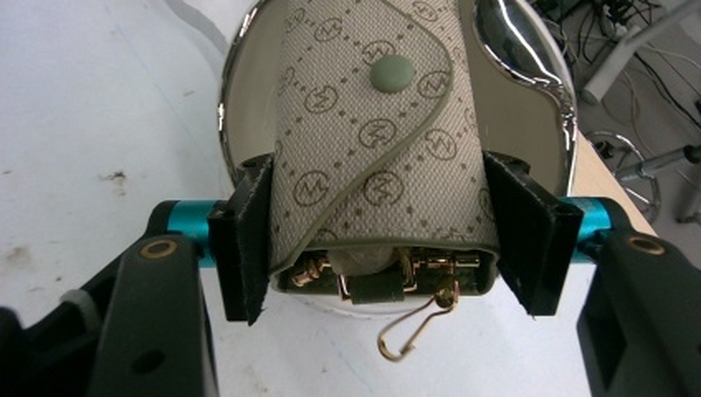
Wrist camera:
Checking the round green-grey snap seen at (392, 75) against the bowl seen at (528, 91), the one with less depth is the round green-grey snap.
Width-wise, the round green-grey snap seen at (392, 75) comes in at 12 mm.
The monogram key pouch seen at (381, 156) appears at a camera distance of 89 mm.
